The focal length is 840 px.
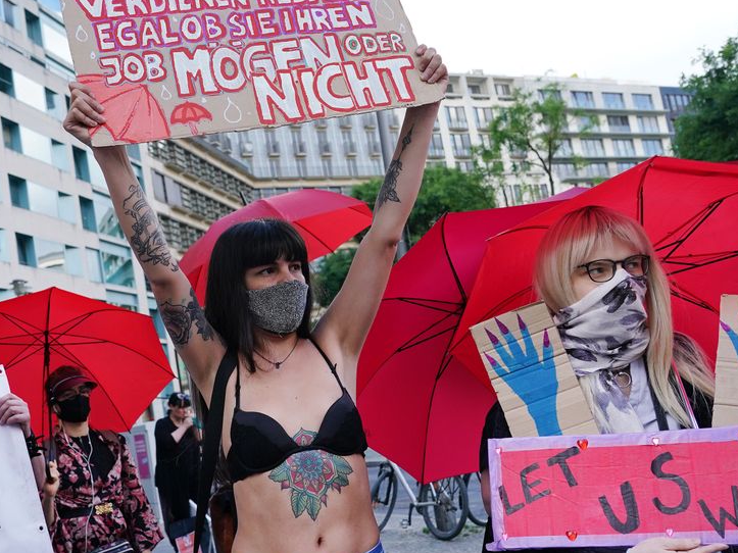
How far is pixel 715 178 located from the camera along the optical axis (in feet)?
8.83

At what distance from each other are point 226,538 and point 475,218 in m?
1.42

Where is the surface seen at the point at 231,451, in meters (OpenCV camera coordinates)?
(-0.38, 0.48, 2.25)

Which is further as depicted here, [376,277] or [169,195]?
[169,195]

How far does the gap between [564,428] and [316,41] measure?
58.4 inches

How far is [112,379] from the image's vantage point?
4.54 meters

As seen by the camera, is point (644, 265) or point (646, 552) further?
point (644, 265)

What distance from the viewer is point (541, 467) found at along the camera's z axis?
6.66 ft

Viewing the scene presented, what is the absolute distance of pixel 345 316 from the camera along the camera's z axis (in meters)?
2.59

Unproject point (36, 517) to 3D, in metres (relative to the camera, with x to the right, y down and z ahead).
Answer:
(-1.45, 1.05, 3.47)

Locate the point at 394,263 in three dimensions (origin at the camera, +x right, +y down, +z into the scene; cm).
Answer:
(8, -4, 291)

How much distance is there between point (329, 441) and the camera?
2.25 metres

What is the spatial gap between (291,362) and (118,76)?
1036 mm

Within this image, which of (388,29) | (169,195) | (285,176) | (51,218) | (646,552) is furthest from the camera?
(285,176)

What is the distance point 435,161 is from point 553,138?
145 ft

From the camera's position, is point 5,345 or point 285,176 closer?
point 5,345

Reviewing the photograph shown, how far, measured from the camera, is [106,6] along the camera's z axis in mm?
2632

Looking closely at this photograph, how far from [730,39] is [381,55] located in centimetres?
2302

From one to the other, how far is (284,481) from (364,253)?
801 mm

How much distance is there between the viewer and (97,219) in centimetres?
3746

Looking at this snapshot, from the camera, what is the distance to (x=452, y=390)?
298cm

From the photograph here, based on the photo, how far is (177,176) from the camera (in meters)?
46.7

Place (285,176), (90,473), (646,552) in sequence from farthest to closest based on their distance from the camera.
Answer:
(285,176), (90,473), (646,552)
